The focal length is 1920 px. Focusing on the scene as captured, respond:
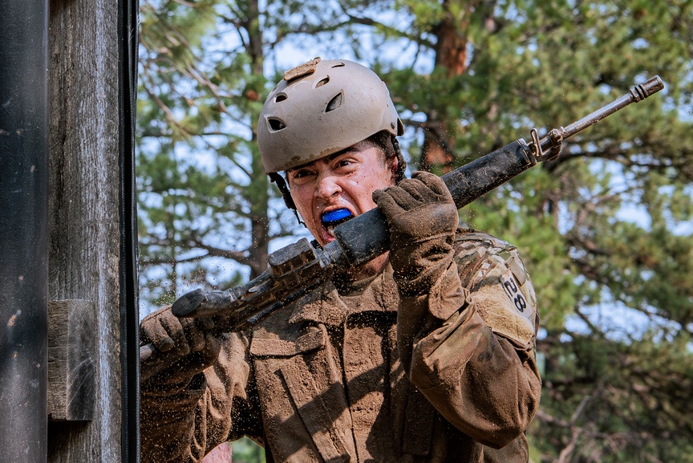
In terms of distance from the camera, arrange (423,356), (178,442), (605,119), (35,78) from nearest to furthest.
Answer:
(35,78), (423,356), (178,442), (605,119)

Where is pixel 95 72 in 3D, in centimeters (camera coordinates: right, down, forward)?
(-62, -39, 478)

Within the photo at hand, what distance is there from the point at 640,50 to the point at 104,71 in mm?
21218

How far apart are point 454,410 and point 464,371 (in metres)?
0.14

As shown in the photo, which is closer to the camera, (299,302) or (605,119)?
(299,302)

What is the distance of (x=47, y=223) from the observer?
4.20 metres

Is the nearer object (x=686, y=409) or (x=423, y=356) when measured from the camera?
(x=423, y=356)

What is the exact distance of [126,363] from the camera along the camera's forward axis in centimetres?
470

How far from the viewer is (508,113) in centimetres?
2323

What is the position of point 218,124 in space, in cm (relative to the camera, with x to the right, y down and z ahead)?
(-150, -125, 2262)

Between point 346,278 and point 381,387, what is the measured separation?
777 millimetres

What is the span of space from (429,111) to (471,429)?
16514 millimetres

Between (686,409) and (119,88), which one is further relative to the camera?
(686,409)

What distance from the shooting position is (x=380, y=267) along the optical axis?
26.3 ft

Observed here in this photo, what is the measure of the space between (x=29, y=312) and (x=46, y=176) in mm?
329

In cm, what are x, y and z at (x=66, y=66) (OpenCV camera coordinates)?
(-70, -41, 479)

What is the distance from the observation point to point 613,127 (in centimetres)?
2617

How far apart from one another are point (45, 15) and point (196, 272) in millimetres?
12169

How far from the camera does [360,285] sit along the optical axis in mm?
7902

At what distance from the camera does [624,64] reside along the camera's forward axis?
24850 mm

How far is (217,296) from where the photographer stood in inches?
250

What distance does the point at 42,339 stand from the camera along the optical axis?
406 centimetres

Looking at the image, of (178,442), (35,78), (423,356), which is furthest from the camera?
(178,442)
